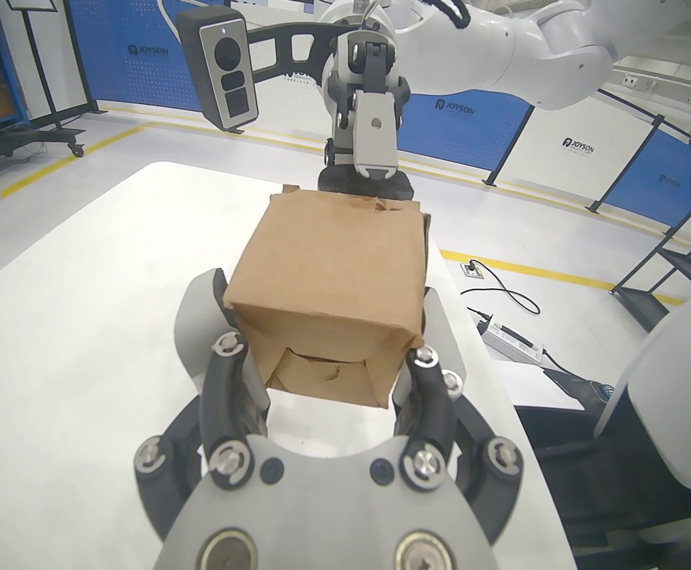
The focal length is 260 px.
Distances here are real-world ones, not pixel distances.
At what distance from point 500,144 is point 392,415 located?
3.390 meters

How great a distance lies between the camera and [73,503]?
0.485ft

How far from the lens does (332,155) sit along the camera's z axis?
18.9 cm

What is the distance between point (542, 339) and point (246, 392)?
5.325 feet

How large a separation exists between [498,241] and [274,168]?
6.237ft

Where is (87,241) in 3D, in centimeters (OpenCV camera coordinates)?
(-31.8, -6.3, 32.2)

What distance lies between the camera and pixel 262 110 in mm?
2578

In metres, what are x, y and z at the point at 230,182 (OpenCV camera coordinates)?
(-0.202, -0.218, 0.517)

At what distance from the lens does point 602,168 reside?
2.627 metres

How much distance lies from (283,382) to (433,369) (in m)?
0.070

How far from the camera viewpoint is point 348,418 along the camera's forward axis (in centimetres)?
22.9

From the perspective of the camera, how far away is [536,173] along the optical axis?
9.125ft

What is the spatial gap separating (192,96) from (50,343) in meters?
3.213

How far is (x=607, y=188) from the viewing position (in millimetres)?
2764

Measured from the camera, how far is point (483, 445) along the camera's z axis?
0.073m

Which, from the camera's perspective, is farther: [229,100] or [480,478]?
[229,100]

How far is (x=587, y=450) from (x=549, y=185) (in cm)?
346.0

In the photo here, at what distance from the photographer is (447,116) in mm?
2486

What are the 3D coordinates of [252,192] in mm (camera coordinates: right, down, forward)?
(-152, -189, 500)

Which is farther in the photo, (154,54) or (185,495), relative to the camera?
(154,54)

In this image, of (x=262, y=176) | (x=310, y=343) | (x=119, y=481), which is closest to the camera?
(x=310, y=343)

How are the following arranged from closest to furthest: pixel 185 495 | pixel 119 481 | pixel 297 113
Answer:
pixel 185 495
pixel 119 481
pixel 297 113

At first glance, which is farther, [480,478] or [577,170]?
[577,170]
